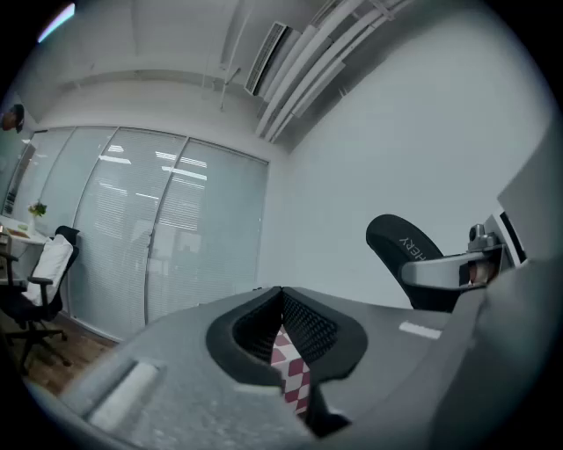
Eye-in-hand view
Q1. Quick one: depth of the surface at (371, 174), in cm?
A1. The estimated depth of the surface at (371, 174) from the camera is 71.4cm.

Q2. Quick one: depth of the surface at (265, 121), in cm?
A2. The estimated depth of the surface at (265, 121) from the camera is 144.2cm.

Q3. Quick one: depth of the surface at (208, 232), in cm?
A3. The estimated depth of the surface at (208, 232) from the camera is 120.2cm.

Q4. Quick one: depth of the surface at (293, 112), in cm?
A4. The estimated depth of the surface at (293, 112) from the camera is 127.7cm.

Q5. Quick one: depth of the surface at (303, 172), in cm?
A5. The estimated depth of the surface at (303, 172) from the camera is 143.6cm.

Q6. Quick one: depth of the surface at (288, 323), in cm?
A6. The estimated depth of the surface at (288, 323) from the camera is 9.0cm.

